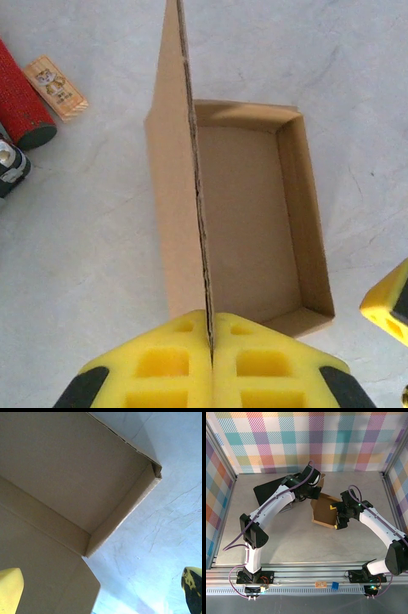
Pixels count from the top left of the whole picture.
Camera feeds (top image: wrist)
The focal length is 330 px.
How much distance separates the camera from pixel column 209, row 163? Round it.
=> about 32cm
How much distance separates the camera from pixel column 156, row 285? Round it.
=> about 32cm
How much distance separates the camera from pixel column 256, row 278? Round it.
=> about 32cm
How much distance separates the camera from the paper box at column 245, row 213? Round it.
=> about 32cm
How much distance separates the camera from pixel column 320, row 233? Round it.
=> about 30cm
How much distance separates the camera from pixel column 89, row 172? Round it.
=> about 32cm
